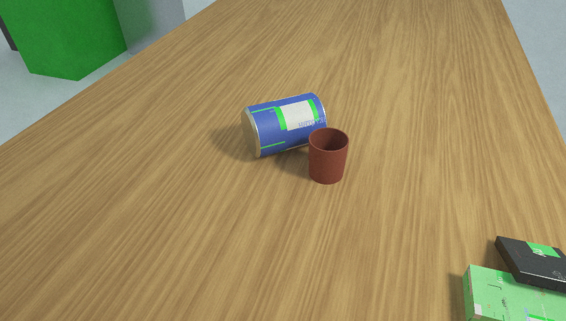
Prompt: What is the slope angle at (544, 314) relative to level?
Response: 0 degrees.

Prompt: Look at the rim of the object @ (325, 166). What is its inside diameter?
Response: 49 mm.

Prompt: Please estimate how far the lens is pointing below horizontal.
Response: 40 degrees.

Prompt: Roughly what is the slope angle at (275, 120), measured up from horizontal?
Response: 41 degrees.

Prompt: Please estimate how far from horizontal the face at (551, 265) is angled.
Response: 24 degrees.

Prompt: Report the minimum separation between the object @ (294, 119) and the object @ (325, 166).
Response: 19 mm.

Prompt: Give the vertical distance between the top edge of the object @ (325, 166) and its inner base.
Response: 56 mm.

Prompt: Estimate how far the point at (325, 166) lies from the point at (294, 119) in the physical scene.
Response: 81 mm.

